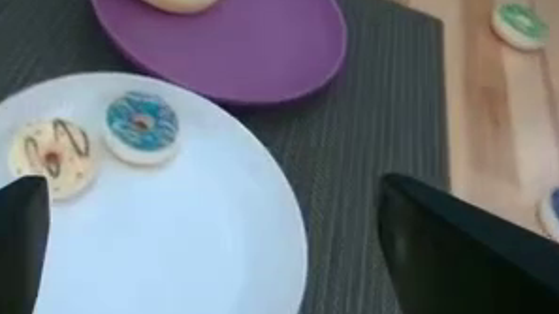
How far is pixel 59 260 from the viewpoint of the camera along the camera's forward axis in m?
0.306

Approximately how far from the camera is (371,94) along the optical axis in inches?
19.05

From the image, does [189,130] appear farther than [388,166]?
No

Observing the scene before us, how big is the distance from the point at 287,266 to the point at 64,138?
0.464 ft

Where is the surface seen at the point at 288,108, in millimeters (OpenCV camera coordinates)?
(5, -35, 442)

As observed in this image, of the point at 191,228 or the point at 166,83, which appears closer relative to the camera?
the point at 191,228

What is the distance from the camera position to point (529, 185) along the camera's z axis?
0.488 metres

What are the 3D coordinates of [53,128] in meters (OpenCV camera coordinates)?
(-0.128, -0.015, 0.331)

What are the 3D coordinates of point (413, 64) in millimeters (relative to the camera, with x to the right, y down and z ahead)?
(107, -77, 526)

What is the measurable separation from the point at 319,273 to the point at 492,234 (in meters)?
0.290

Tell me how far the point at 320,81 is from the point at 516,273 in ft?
1.182

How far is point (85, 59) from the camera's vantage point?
1.300 feet

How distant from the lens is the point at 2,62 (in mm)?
369

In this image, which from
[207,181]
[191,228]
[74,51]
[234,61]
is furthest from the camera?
[234,61]

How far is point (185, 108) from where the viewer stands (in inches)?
14.94

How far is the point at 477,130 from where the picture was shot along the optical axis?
505 millimetres

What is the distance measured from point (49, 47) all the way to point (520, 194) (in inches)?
13.73

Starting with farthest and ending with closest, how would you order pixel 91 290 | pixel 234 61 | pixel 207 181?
pixel 234 61, pixel 207 181, pixel 91 290

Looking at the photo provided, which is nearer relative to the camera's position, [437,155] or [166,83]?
[166,83]

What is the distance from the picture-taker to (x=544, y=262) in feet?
0.260

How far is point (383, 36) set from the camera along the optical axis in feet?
1.757

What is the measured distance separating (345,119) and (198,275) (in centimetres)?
17.8

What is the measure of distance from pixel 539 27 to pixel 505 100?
0.364 ft
